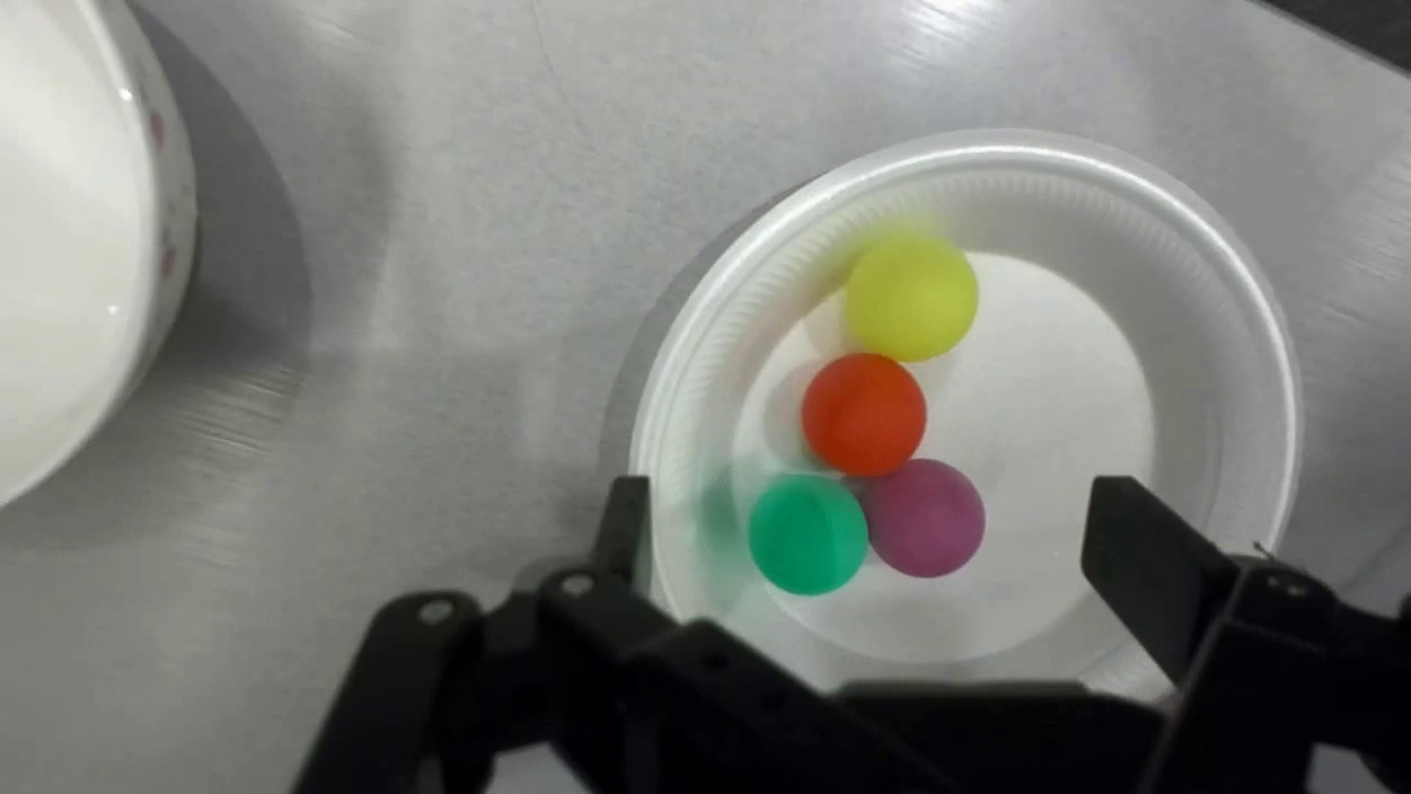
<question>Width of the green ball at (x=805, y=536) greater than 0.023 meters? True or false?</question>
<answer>true</answer>
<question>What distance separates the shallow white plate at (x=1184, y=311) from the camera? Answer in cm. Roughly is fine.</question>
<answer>27 centimeters</answer>
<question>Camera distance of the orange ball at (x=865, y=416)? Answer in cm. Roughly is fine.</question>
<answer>25 centimeters</answer>
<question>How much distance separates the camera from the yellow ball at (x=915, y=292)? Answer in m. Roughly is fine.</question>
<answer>0.24 meters</answer>
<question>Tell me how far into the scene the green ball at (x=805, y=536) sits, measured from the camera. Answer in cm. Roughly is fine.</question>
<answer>26 centimeters</answer>
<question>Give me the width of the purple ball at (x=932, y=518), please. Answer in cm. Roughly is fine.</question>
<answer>4 centimeters</answer>
